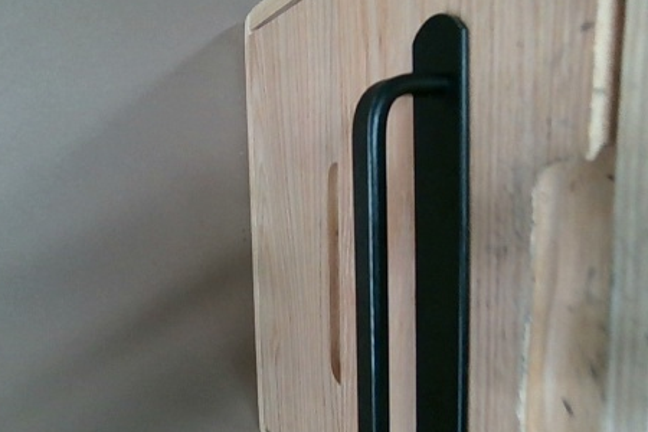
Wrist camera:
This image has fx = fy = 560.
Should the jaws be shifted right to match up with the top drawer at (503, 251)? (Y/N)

Y

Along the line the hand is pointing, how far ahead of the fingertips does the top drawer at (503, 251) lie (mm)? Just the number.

14

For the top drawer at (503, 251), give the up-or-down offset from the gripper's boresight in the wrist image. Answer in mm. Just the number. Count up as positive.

48

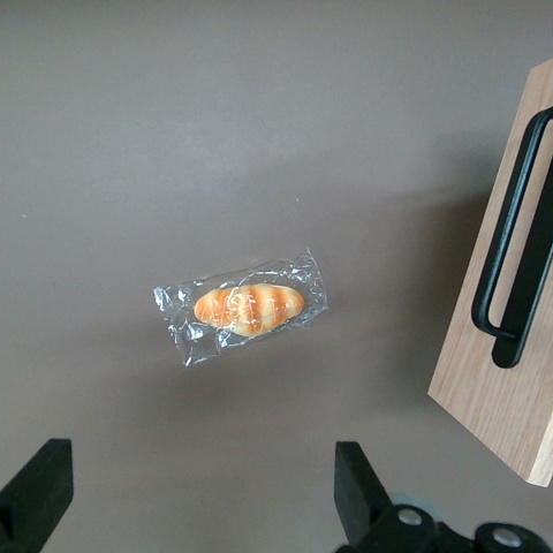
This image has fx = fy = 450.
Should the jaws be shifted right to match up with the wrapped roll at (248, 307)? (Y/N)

Y

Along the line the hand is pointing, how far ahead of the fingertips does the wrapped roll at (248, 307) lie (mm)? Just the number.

358

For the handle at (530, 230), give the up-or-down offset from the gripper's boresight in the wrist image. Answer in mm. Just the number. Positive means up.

62

